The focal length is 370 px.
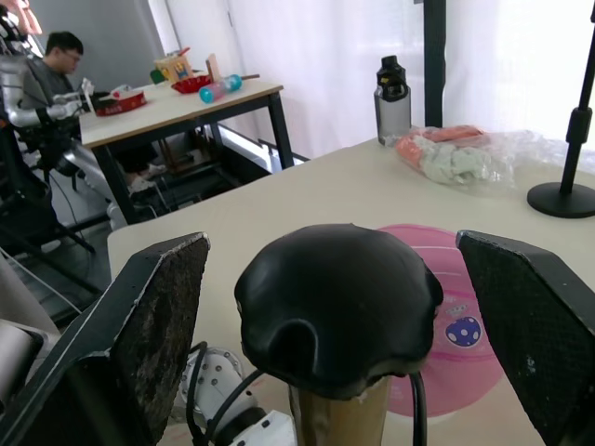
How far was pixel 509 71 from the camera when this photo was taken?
831mm

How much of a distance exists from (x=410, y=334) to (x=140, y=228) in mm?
793

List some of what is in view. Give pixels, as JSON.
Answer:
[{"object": "seated person", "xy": [59, 60]}]

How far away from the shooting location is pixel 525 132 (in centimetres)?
63.8

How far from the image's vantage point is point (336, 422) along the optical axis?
0.255 ft

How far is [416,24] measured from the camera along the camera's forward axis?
1019mm

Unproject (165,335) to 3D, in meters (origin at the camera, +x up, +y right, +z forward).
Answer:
(-0.023, -0.026, 0.070)

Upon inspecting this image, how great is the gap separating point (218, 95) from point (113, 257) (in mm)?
1071

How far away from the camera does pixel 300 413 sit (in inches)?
3.03

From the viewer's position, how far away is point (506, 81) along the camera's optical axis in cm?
84.8

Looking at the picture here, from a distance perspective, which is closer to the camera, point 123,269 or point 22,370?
point 123,269

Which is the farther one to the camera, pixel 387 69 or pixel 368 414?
pixel 387 69

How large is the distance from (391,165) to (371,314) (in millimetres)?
778

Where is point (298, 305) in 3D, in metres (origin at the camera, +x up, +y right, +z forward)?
(-0.017, 0.000, 0.071)

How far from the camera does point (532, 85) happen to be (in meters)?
0.799

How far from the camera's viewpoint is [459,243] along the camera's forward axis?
9.7cm

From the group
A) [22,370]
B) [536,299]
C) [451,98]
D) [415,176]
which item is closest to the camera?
[536,299]
